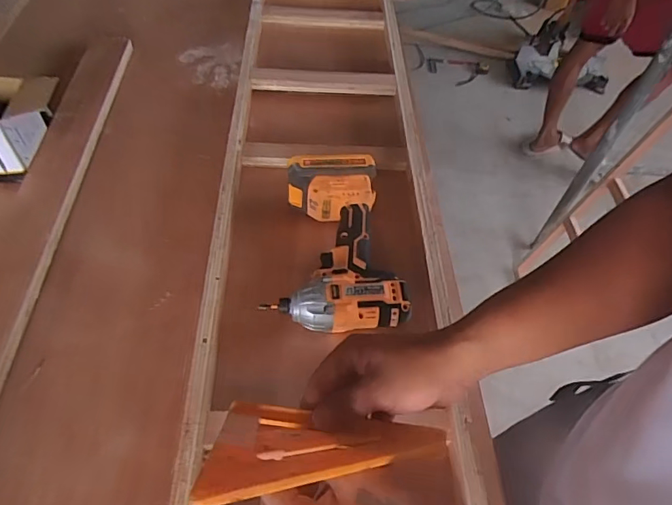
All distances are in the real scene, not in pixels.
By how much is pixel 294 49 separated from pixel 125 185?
43.5 cm

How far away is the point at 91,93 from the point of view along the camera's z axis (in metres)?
0.743

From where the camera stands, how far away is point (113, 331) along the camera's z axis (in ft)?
1.721

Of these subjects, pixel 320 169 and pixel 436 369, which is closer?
pixel 436 369

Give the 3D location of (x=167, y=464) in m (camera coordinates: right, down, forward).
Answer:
(-0.162, 0.204, 0.463)

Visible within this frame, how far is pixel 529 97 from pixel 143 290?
2302mm

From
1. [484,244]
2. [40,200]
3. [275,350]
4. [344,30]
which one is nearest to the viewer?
[275,350]

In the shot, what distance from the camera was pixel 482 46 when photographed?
102.04 inches

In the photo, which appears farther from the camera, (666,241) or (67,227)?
(67,227)

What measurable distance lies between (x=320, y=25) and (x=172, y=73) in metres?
0.321

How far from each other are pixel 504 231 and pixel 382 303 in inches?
58.16

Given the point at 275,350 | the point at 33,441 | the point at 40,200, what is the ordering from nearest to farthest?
the point at 33,441 → the point at 275,350 → the point at 40,200

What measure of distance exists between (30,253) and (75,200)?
3.63 inches

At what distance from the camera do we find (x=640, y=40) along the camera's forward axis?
1.566 m

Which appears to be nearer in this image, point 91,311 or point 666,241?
point 666,241

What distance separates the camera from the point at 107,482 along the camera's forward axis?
43.7 cm

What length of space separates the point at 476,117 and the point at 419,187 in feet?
5.701

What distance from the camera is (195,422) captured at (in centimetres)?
45.9

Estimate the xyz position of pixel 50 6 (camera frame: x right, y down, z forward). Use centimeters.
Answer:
(-53.4, -46.0, 90.1)

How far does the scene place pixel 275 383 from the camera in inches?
22.11

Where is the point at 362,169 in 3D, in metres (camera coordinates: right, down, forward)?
(0.034, -0.107, 0.625)

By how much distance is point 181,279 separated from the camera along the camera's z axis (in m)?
0.599

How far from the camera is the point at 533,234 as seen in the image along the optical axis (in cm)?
187.9
